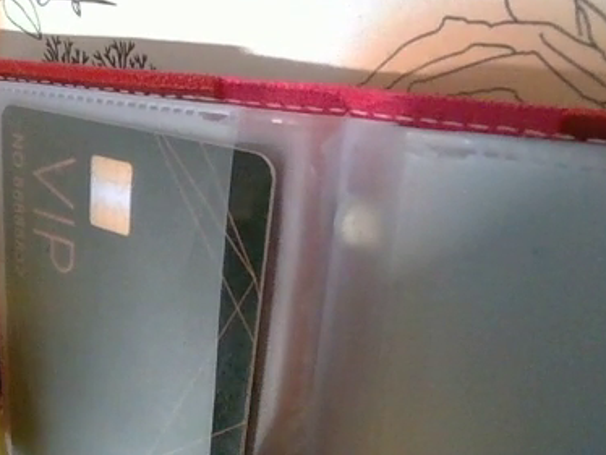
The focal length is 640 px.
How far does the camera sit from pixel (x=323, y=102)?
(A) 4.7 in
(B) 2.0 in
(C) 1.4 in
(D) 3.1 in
D
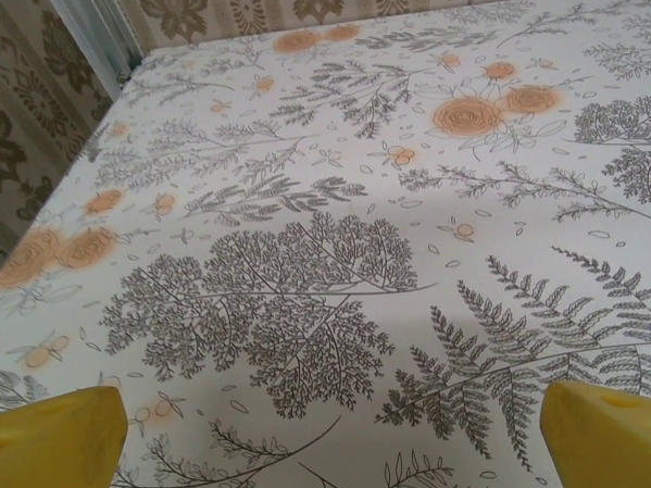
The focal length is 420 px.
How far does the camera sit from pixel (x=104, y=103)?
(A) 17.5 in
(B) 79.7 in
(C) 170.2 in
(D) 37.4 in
A
